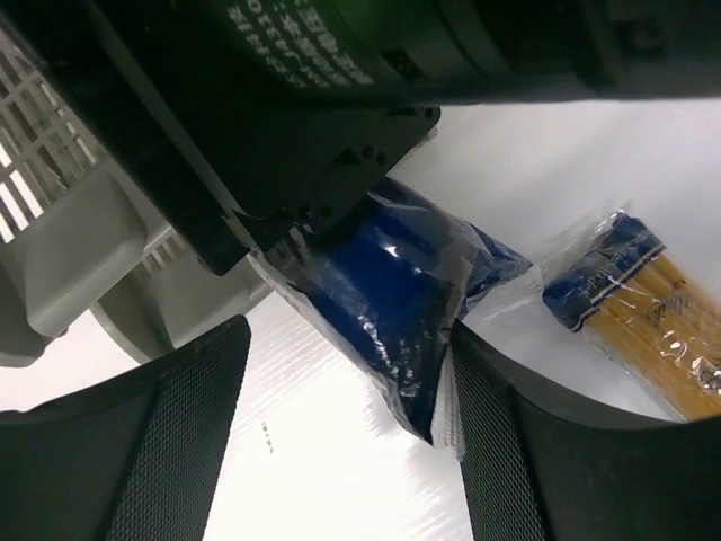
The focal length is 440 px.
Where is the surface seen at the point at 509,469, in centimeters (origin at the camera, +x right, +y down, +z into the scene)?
(2.6, 3.4, 7.6)

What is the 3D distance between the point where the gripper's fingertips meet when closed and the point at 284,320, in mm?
155

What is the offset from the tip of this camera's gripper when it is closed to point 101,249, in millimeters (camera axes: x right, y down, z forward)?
(-107, -28, 43)

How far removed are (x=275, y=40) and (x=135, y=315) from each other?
0.934 ft

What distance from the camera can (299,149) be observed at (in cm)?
8.8

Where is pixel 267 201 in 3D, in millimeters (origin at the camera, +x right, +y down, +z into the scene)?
(-19, -15, 90)

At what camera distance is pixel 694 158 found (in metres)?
0.263

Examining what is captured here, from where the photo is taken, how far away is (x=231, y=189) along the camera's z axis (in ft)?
0.280

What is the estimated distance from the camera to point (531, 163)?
285 mm

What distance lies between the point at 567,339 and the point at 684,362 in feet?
0.187

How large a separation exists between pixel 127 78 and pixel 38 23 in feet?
0.044

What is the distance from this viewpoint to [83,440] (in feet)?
0.205

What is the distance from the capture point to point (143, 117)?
84 mm

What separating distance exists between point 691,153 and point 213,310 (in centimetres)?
31.4

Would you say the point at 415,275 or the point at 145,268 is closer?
the point at 415,275

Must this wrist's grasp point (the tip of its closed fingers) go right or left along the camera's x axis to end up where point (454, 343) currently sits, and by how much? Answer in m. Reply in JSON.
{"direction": "right", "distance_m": 0.033}

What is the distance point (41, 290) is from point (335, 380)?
0.164 metres

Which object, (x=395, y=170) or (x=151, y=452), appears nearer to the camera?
(x=151, y=452)

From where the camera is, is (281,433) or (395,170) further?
(395,170)

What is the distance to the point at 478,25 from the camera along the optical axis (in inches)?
1.68

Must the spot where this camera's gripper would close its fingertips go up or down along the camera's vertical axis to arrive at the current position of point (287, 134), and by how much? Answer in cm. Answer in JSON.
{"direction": "up", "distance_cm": 4.4}

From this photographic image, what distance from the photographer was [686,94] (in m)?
0.041

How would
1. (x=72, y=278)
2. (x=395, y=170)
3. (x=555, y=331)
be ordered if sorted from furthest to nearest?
1. (x=395, y=170)
2. (x=555, y=331)
3. (x=72, y=278)

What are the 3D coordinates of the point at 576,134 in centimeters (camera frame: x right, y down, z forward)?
(13.9, -9.0, 28.3)

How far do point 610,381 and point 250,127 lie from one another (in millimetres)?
246

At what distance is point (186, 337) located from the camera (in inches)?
11.49

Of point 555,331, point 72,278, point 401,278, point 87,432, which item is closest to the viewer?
point 87,432
